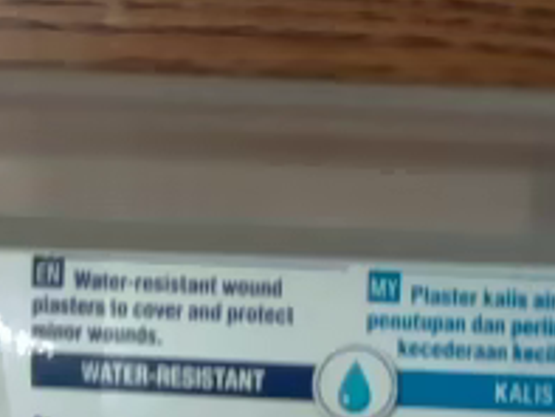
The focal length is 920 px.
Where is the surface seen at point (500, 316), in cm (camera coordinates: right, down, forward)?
(2.0, 1.0, 8.1)

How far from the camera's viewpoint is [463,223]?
13.0 cm

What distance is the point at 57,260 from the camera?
8.3 centimetres

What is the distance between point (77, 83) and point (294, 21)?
3.1cm

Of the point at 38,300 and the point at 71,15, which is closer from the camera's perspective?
the point at 38,300

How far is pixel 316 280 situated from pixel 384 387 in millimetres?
12

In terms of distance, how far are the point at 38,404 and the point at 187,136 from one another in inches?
2.13

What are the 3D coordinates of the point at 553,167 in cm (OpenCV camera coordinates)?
(3.9, -0.6, 12.9)

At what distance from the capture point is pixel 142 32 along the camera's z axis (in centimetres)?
12.9

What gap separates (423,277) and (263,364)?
1.7cm

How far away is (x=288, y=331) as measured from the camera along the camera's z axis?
0.082 m

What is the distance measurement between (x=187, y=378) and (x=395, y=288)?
2.1cm

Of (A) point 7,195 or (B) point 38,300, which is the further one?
(A) point 7,195

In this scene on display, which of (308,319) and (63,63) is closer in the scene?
(308,319)

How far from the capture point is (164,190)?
13.2 cm

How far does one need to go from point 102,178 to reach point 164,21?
0.078 feet

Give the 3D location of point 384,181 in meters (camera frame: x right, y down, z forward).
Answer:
(0.015, -0.004, 0.130)

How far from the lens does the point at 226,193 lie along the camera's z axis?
13.1 centimetres

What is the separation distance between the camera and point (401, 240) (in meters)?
0.130

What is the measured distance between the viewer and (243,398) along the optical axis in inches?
3.28

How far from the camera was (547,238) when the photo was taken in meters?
0.130
